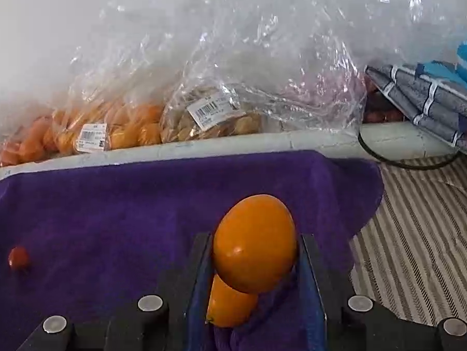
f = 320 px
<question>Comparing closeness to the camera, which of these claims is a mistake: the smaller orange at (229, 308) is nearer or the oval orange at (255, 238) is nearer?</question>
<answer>the smaller orange is nearer</answer>
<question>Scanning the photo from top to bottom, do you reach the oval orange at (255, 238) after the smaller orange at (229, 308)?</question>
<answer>no</answer>
